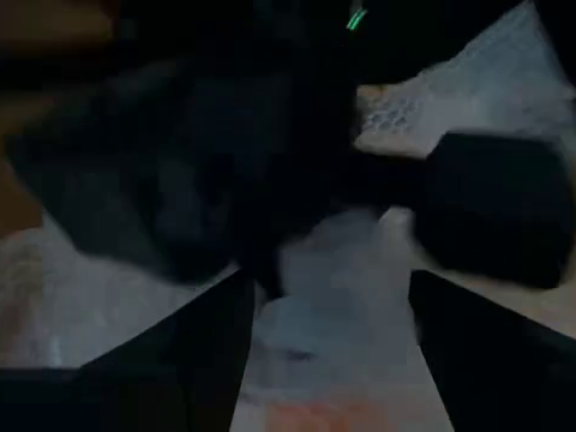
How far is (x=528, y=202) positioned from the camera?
8.9 centimetres

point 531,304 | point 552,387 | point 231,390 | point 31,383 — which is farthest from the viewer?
point 531,304

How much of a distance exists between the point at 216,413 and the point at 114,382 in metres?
0.039

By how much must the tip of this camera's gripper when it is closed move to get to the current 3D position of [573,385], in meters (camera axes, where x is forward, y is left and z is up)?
(-0.058, -0.027, -0.003)

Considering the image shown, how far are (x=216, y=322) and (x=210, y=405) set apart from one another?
15 millimetres

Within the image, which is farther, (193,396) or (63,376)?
(193,396)

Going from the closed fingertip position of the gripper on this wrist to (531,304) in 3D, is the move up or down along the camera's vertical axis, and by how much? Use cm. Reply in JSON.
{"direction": "down", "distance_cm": 4.3}

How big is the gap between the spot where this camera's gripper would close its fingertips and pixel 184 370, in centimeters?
5.8

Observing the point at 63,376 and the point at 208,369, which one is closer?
the point at 63,376

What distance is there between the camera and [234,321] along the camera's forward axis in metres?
0.083

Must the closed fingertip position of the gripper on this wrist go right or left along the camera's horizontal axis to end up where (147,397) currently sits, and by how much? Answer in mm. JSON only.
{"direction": "left", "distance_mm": 29}

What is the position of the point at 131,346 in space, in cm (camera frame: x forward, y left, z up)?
(6.4, 2.6, -2.2)

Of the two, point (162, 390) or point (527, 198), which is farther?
point (527, 198)

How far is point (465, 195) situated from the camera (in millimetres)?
97

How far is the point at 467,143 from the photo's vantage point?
0.332 ft

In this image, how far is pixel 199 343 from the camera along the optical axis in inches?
2.58

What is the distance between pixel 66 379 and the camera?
0.112ft

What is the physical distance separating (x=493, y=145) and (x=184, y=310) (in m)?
0.084

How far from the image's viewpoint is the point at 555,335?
0.220ft

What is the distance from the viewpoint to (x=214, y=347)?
71 millimetres

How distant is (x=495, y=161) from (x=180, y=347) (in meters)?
0.084

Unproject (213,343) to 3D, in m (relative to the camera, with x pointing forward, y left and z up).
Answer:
(0.070, 0.014, -0.023)

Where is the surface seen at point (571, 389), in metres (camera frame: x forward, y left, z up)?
(0.051, -0.039, -0.024)

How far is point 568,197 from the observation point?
0.284 feet

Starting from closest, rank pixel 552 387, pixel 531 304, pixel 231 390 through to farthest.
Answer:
pixel 552 387, pixel 231 390, pixel 531 304

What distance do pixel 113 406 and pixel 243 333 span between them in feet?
0.170
